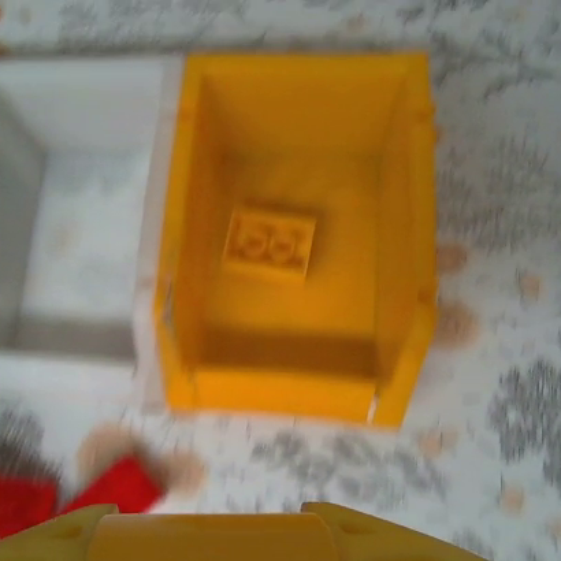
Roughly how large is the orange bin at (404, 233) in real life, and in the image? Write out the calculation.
True size: about 18.2 cm
Edges: (286, 414), (312, 55)
Size in pixels = sqrt((312 - 286)^2 + (414 - 55)^2) = 360 px
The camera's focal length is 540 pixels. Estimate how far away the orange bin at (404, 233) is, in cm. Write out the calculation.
Distance from the camera = focal length * true size / size in pixels = 540 * 18.2 / 360 = 27.3 cm
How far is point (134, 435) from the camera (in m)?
0.316
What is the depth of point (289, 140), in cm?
32.2
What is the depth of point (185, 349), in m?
0.273
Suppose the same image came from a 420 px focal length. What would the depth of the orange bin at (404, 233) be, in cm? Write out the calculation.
Distance from the camera = focal length * true size / size in pixels = 420 * 18.2 / 360 = 21.2 cm
